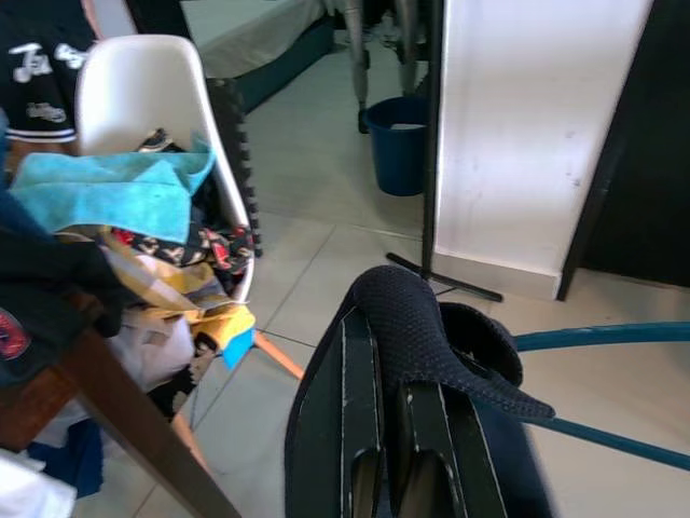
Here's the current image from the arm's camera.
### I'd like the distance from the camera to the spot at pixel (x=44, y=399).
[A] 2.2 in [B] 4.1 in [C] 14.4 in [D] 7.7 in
[C] 14.4 in

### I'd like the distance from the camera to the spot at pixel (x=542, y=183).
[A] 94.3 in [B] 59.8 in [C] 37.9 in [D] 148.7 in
[C] 37.9 in

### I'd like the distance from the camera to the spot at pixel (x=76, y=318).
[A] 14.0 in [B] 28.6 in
[A] 14.0 in

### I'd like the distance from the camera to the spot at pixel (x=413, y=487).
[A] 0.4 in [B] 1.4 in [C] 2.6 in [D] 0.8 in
[C] 2.6 in

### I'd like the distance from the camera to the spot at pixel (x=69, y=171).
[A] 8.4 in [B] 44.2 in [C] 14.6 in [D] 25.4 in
[D] 25.4 in

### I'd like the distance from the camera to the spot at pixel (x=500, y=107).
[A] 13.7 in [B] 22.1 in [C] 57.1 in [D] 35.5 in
[D] 35.5 in

